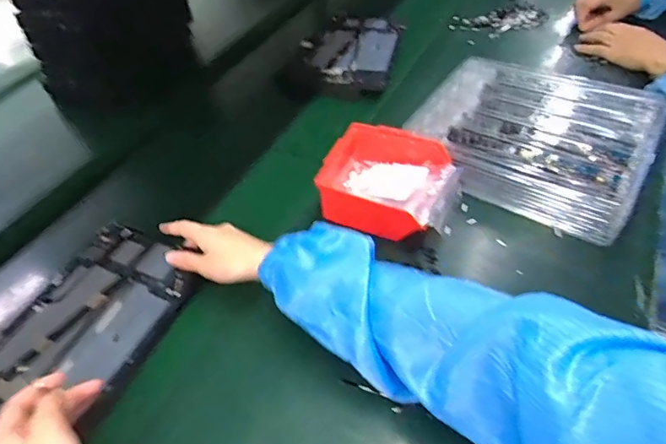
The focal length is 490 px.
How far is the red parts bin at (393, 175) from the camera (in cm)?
59.6
